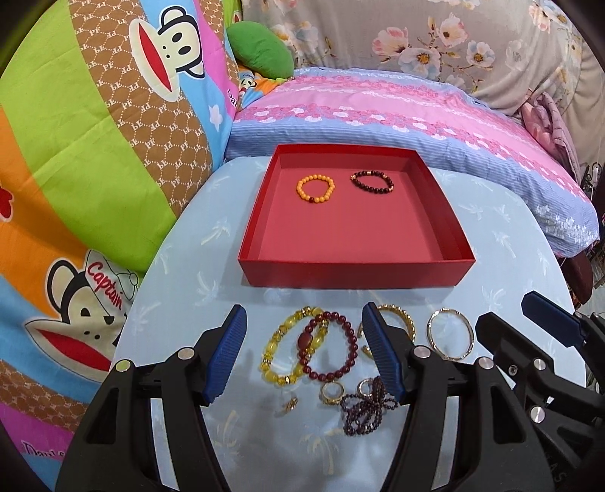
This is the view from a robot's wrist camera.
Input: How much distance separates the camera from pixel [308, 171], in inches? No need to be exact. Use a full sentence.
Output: In this image, the depth of pixel [308, 171] is roughly 15 in.
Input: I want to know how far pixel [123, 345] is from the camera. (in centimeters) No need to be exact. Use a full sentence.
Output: Along the camera's viewing axis, pixel [123, 345] is 19 cm out.
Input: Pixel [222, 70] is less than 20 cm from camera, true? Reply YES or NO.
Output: NO.
